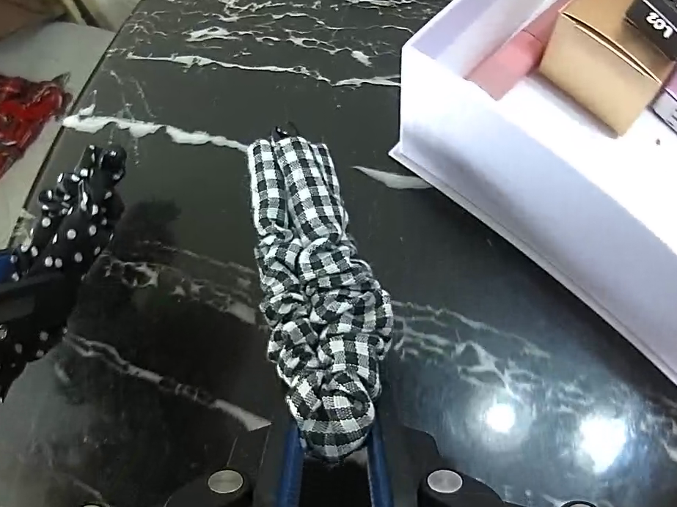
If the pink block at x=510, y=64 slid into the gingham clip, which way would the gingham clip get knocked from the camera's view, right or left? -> Left
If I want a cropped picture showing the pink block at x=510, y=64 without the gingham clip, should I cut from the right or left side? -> Left
